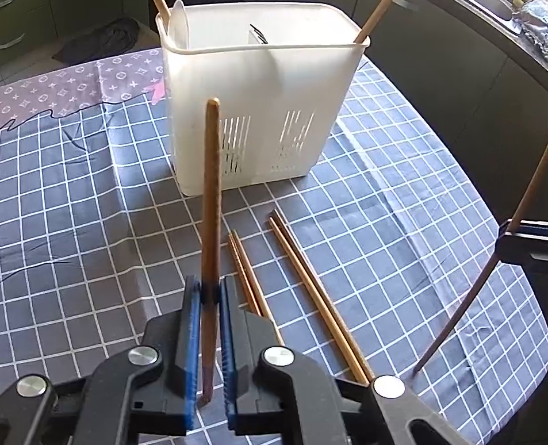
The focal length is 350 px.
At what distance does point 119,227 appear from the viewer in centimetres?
28.0

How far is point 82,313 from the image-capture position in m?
0.238

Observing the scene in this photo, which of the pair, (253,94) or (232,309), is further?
(253,94)

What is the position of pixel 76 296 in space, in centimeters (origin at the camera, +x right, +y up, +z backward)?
(-15.3, -6.1, -24.3)

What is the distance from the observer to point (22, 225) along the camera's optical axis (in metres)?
0.260

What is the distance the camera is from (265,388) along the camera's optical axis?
0.245 ft

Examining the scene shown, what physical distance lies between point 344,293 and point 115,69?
36.9cm

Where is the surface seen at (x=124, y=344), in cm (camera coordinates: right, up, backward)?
(-10.7, -9.2, -23.4)

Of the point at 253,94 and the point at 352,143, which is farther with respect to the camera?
the point at 352,143

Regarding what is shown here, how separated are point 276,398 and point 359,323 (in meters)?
0.224

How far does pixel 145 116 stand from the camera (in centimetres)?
35.0

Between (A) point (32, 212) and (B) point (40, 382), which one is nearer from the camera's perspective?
(B) point (40, 382)

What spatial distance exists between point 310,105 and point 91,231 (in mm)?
207

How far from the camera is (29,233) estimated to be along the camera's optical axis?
0.845ft

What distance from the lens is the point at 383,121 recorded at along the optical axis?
42.0cm

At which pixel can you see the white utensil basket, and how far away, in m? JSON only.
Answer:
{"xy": [257, 112], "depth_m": 0.241}

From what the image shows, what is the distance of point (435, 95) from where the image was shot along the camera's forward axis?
792 mm

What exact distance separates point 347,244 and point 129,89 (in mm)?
295
